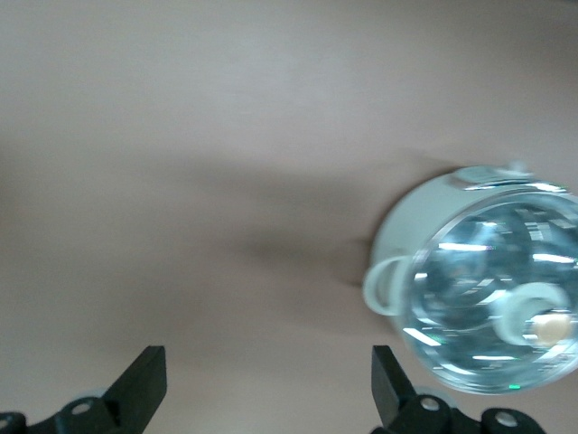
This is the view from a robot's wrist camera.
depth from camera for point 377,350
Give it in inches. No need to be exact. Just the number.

6

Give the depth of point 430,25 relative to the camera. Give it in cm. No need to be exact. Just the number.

42

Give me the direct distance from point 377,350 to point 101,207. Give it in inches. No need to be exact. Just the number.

17

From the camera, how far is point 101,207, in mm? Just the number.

459

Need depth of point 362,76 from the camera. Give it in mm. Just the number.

434

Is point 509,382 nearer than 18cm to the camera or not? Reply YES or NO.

NO

